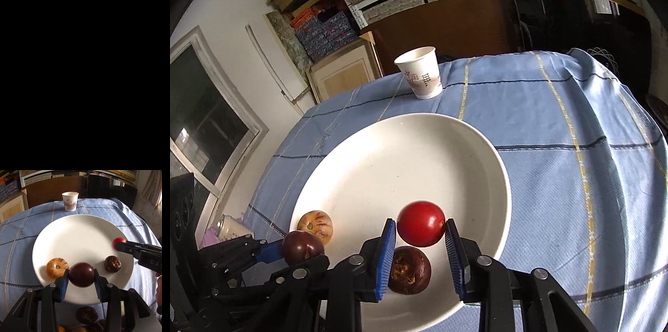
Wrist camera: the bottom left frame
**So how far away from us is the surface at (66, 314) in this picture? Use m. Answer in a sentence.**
The z-distance from the camera to the surface at (66, 314) is 0.116 m.

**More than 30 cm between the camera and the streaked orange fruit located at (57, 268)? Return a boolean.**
false

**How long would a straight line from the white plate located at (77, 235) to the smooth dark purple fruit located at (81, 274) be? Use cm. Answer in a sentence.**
The distance separating the white plate located at (77, 235) and the smooth dark purple fruit located at (81, 274) is roughly 15.5 cm.

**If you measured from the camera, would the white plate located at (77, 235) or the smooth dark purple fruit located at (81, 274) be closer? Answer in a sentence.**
Between the white plate located at (77, 235) and the smooth dark purple fruit located at (81, 274), the one more in the foreground is the smooth dark purple fruit.

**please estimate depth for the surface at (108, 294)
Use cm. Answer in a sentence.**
The surface at (108, 294) is at a depth of 6.6 cm.

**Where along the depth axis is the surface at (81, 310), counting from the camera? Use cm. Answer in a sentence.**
The distance between the lens and the surface at (81, 310) is 11.0 cm.

